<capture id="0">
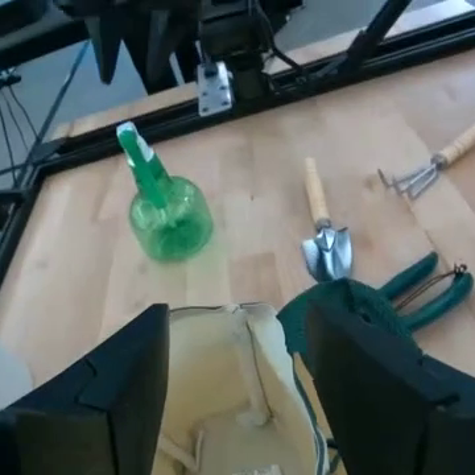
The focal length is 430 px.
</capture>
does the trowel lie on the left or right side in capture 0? right
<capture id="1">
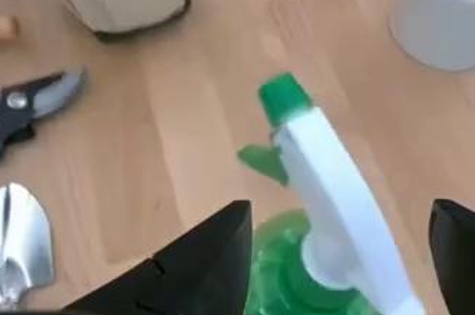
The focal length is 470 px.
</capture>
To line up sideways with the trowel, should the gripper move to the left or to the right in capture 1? left
